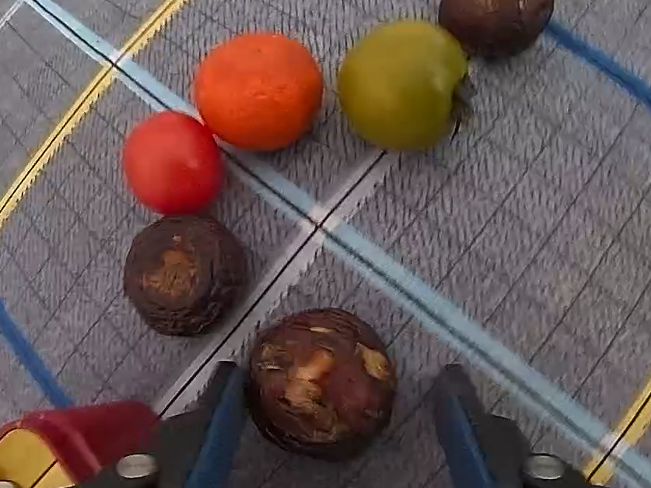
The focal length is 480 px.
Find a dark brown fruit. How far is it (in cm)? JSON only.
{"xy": [187, 265], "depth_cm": 11.7}
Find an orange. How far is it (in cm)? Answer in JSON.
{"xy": [260, 82], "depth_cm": 11.6}
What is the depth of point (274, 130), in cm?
12.2
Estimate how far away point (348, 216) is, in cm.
13.4
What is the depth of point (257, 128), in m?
0.120
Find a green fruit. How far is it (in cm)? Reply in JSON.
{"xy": [398, 79], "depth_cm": 10.9}
